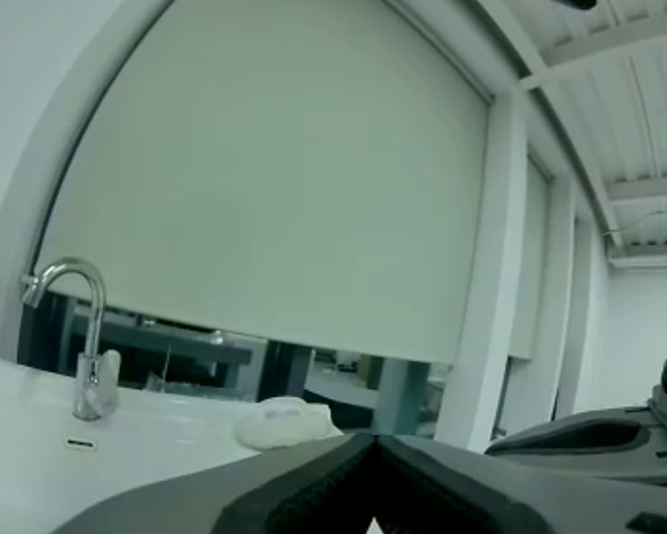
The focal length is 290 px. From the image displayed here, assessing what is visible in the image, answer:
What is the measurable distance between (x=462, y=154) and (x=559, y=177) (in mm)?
1410

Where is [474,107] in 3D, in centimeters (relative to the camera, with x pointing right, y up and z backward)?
(77.3, 93.2, -142.8)

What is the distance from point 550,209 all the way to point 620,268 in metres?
2.337

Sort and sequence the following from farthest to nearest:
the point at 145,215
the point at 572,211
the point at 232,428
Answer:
1. the point at 572,211
2. the point at 145,215
3. the point at 232,428

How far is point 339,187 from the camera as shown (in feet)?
3.110

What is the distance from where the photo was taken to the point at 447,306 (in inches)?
48.12

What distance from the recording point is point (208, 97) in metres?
0.739

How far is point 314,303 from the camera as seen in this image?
2.901 feet

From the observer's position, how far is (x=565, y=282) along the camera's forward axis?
5.735ft

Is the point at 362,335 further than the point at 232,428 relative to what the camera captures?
Yes

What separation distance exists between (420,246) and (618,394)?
12.600 feet

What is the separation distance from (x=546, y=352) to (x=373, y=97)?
79.26 inches

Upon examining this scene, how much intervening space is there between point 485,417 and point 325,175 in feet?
4.140

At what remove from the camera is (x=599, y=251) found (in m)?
2.480

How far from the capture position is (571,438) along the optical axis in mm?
114

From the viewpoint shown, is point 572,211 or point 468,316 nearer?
point 468,316

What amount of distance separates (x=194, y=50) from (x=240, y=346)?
1.162 meters

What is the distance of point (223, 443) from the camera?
1.535ft

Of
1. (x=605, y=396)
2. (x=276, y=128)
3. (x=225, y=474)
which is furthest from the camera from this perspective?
(x=605, y=396)

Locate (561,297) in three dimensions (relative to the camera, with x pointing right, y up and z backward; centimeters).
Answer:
(168.4, -19.7, -173.7)

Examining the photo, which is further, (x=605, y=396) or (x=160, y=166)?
(x=605, y=396)

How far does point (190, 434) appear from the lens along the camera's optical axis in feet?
1.502

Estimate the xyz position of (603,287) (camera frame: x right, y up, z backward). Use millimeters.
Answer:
(3214, -180, -2577)
